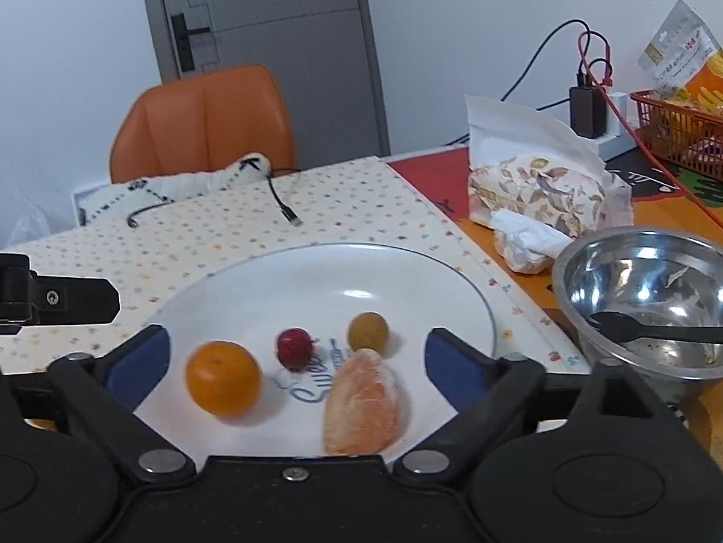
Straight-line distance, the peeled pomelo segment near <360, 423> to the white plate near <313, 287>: 136 millimetres.
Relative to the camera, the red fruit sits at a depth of 257 millimetres.
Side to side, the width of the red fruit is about 22 millimetres.
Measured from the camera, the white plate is 321 millimetres away.
